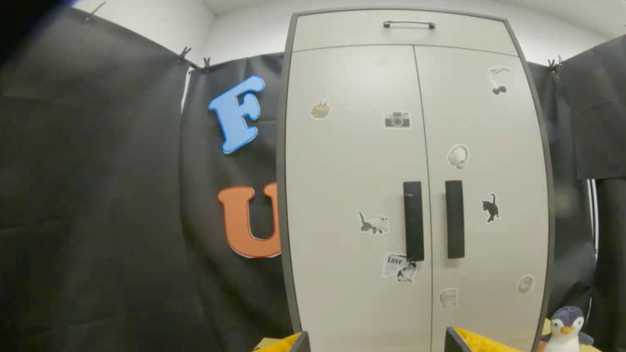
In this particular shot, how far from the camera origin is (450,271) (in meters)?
0.363

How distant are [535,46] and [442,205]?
134.2cm

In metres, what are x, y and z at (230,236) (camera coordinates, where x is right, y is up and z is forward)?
(-0.344, -0.258, 1.031)

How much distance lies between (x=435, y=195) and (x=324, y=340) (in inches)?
13.65

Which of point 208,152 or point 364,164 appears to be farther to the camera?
point 208,152

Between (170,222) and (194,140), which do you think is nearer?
(170,222)

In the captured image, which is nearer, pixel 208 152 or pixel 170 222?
pixel 170 222

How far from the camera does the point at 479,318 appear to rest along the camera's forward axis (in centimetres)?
33.7

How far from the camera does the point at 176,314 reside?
81.0cm

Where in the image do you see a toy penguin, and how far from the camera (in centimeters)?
(564, 337), 32.4 centimeters

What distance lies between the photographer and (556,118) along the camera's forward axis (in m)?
0.816

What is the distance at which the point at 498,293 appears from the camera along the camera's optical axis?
0.336m

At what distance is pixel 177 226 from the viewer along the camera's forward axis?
0.950 metres

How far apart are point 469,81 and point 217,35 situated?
4.551 ft

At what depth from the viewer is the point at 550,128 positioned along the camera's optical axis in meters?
0.817

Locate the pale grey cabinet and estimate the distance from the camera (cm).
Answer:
[412, 194], 39.5 cm

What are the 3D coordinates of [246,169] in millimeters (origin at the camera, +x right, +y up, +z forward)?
(-266, 34, 1059)

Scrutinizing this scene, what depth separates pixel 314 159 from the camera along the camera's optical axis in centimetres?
44.8

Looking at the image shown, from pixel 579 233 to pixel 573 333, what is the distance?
66.2 centimetres
